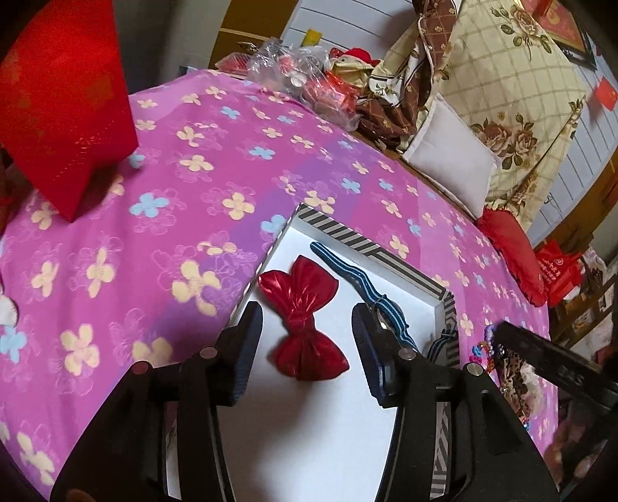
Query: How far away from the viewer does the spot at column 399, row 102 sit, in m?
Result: 0.669m.
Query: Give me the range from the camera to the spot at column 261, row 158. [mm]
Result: 328mm.
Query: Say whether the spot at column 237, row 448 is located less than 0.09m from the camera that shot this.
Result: No.
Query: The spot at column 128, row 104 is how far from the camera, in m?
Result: 0.142m.
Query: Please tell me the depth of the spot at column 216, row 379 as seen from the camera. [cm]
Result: 6.9cm.
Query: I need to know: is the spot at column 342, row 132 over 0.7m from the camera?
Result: No.
